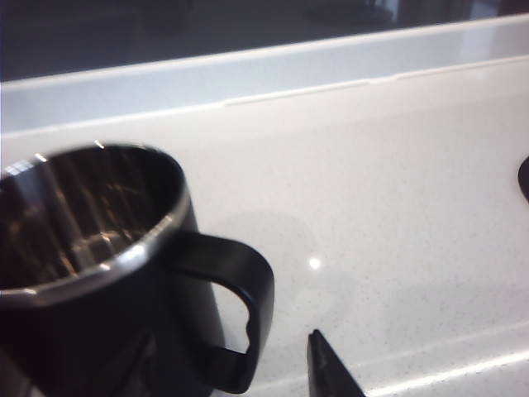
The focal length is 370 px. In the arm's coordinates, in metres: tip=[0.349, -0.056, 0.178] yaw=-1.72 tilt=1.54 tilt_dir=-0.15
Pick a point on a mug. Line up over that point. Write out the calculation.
Mug: at (109, 269)
Spot straight below the gripper: below the picture
Error right in the picture ≈ -0.038 m
Error up in the picture ≈ 0.021 m
Picture right, in the arm's axes = (cos(yaw), sin(yaw)) = (cos(-1.72), sin(-1.72)) = (-0.149, -0.989)
Picture up, in the arm's axes = (-sin(yaw), cos(yaw)) = (0.989, -0.149)
Move = error right * picture right + error up * picture up = -0.038 * (-0.149, -0.989) + 0.021 * (0.989, -0.149) = (0.026, 0.034) m
Target = tip + move = (0.349, -0.056) + (0.026, 0.034) = (0.375, -0.022) m
Length of the move = sqrt(0.026^2 + 0.034^2) = 0.043 m
Lined up already (within 0.02 m)? 0.043 >= 0.02, so no
